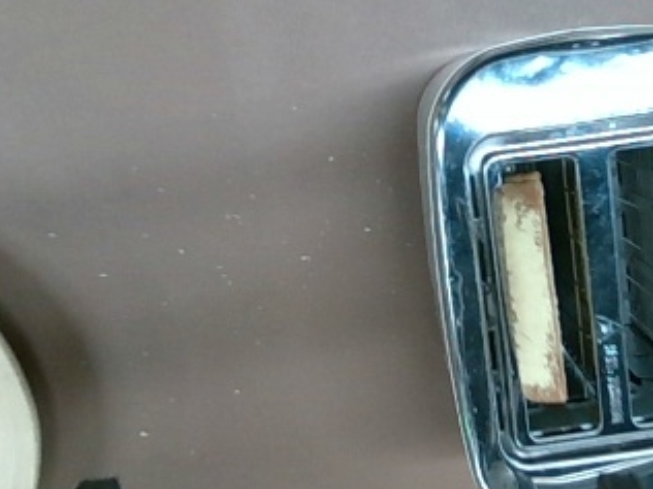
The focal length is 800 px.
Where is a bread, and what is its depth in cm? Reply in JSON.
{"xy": [527, 285], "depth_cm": 39.6}
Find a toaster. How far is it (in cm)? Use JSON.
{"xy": [577, 87], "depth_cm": 37.1}
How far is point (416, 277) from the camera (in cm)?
56.4
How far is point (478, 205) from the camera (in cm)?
37.8
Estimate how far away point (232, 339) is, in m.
0.566
